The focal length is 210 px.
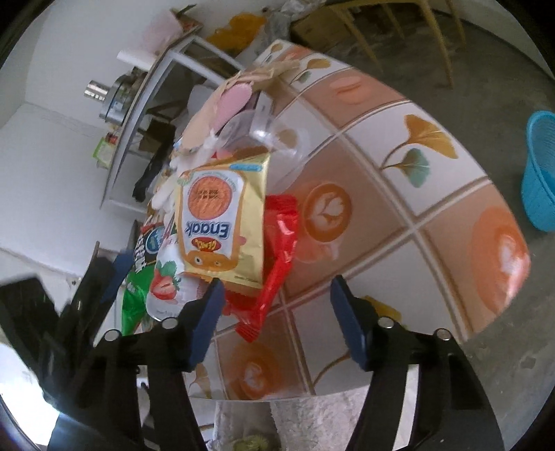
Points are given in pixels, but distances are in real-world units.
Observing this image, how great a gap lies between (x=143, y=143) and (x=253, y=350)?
6.820 ft

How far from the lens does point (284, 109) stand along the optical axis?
22.0cm

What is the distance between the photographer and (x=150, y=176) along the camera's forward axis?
1.273 m

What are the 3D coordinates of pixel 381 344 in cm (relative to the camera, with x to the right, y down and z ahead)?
(4.0, 4.4, 6.5)

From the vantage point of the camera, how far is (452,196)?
86mm

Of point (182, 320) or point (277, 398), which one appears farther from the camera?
point (277, 398)

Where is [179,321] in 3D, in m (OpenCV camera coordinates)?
(-0.040, 0.038, 0.076)

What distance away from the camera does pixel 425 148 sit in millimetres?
105

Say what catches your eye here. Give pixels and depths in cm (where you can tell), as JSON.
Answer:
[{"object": "strawberry label", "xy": [167, 291], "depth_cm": 16.7}, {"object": "gold Enaak snack packet", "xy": [222, 222], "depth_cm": 14.7}, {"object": "tiled table", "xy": [416, 194], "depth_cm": 10.0}, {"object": "red wrapper", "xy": [278, 250], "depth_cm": 13.4}, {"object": "blue waste basket", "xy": [541, 173]}]

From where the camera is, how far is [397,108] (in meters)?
0.128

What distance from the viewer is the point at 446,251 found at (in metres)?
0.081

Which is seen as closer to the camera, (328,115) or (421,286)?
(421,286)

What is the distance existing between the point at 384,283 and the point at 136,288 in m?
0.286

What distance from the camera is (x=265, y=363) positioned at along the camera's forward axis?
0.139m

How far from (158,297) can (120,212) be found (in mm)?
2043

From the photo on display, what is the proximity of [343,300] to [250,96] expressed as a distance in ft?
0.750

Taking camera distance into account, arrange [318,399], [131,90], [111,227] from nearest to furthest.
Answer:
1. [318,399]
2. [131,90]
3. [111,227]

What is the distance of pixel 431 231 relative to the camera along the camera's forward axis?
0.292 ft
